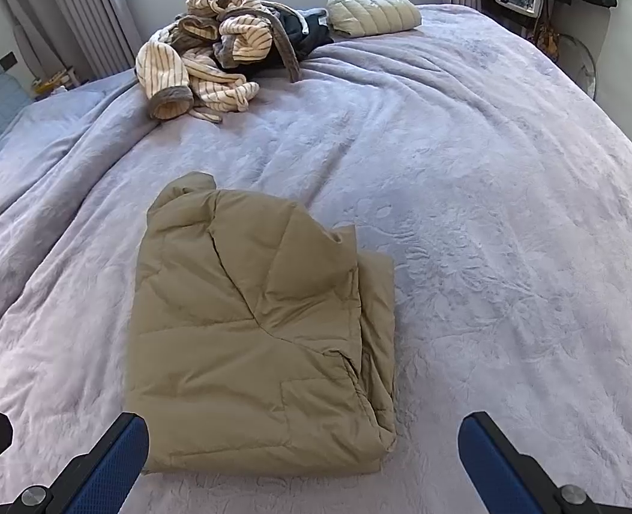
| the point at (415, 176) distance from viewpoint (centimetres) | 55 |
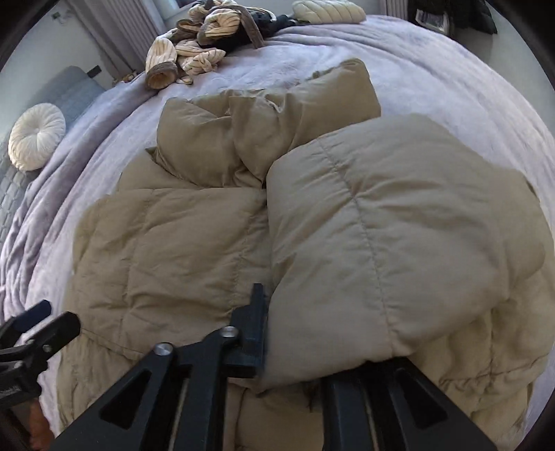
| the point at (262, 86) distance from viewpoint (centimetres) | 23 |
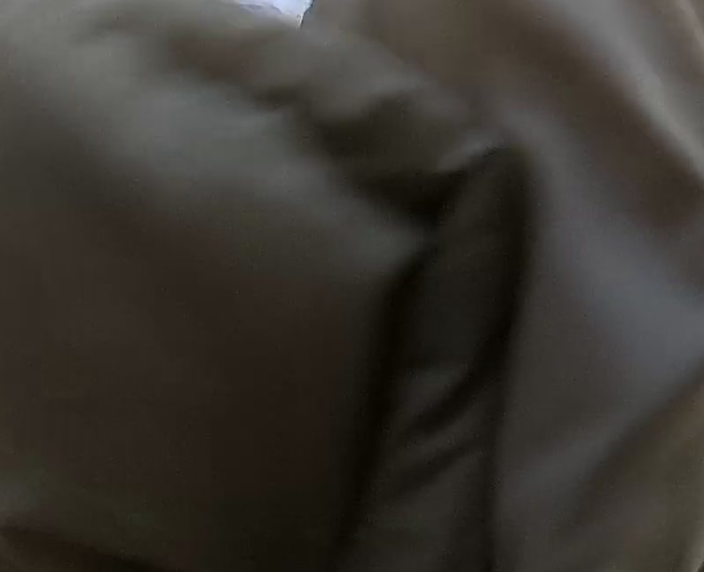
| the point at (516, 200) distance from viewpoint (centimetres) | 6 |
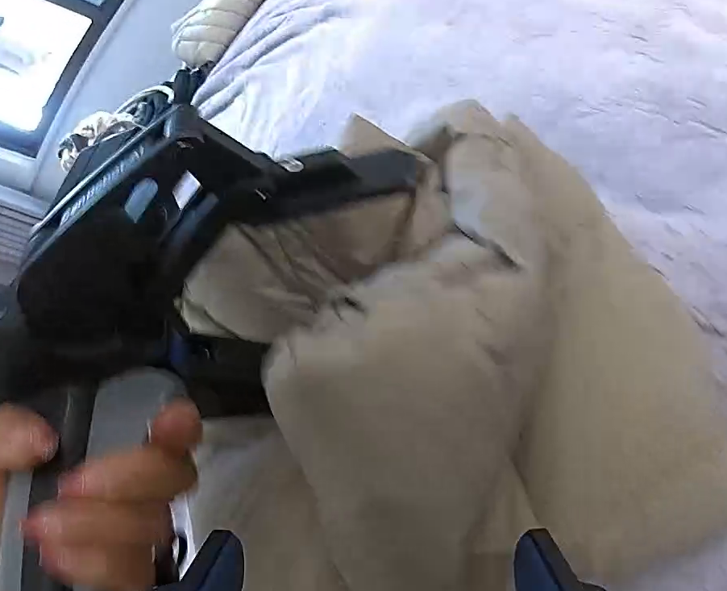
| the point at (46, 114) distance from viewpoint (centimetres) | 167 |
